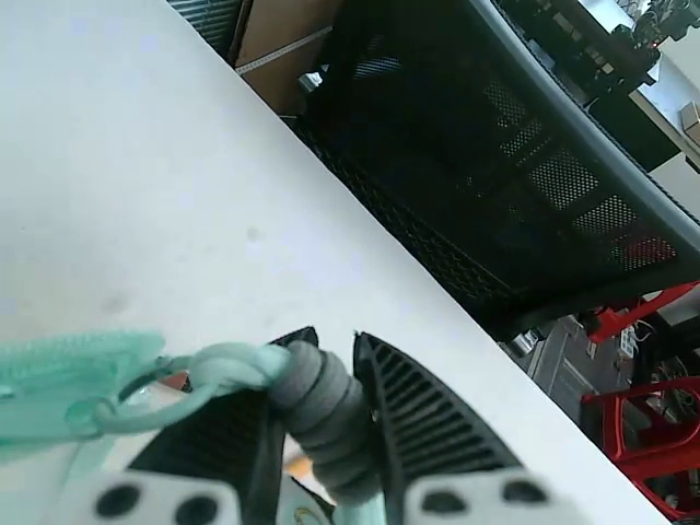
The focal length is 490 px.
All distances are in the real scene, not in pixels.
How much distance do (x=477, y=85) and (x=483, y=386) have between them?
353 millimetres

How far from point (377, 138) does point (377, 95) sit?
6.0 cm

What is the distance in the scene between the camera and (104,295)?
329 millimetres

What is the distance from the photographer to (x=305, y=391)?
11.1 centimetres

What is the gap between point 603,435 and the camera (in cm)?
166.1

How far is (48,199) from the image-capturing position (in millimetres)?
339

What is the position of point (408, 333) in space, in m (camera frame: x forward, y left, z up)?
(0.458, -0.045, -0.065)

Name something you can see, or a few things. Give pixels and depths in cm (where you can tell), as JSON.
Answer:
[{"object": "black mesh panel", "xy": [459, 164]}, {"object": "strap", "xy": [317, 404], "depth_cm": 11.1}, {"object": "cardboard-brown box", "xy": [273, 38]}]

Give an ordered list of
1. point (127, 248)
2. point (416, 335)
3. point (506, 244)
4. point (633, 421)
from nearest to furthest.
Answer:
1. point (127, 248)
2. point (416, 335)
3. point (506, 244)
4. point (633, 421)

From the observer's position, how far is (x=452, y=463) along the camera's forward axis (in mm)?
87

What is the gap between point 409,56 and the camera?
0.607m

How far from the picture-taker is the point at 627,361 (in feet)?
6.716

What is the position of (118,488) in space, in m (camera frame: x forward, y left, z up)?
(0.076, 0.037, -0.035)

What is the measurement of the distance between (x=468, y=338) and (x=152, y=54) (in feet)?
1.347

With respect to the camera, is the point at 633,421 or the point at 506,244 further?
the point at 633,421

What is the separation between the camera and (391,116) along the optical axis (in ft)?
2.172

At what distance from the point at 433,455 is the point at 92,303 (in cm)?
30.0
